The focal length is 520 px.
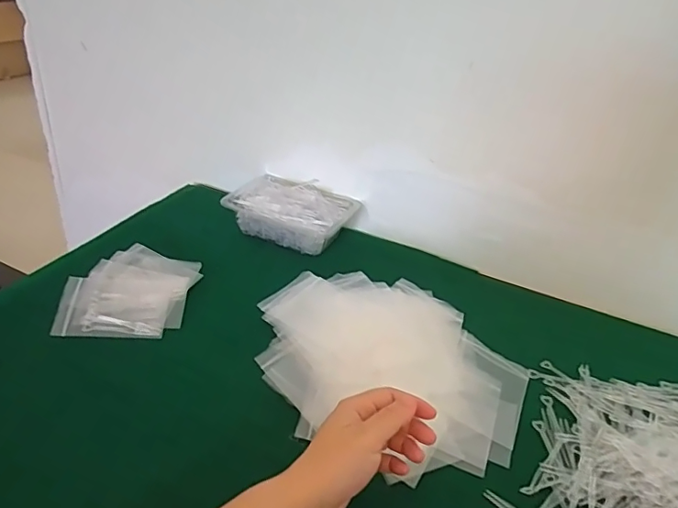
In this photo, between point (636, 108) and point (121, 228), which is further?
point (121, 228)

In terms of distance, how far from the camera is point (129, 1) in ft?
2.74

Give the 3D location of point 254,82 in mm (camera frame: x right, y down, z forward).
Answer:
(-153, -309, 931)

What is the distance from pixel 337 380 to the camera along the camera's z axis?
0.52 metres

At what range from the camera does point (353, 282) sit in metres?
0.63

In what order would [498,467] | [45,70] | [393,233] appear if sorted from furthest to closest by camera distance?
[45,70] → [393,233] → [498,467]

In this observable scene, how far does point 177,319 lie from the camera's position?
589mm

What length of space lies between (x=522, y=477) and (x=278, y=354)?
253 mm

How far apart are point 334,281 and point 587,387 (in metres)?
0.29

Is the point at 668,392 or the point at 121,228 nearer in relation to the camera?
the point at 668,392

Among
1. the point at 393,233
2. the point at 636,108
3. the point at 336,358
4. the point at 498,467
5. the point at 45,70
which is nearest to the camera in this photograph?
the point at 498,467

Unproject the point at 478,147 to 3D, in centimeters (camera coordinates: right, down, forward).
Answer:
(19.2, -14.8, 73.6)

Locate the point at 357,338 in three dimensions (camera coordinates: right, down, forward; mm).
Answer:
(19, 91, 560)

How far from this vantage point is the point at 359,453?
0.36 meters

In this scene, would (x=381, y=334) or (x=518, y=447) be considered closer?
(x=518, y=447)

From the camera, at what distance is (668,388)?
0.60 m

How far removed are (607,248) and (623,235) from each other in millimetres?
24

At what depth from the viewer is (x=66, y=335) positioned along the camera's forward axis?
0.55 m

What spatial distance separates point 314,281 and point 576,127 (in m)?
0.39

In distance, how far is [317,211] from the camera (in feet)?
2.44

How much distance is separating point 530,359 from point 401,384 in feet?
0.58

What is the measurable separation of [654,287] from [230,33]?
742 mm

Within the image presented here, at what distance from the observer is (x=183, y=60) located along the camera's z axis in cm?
93.1
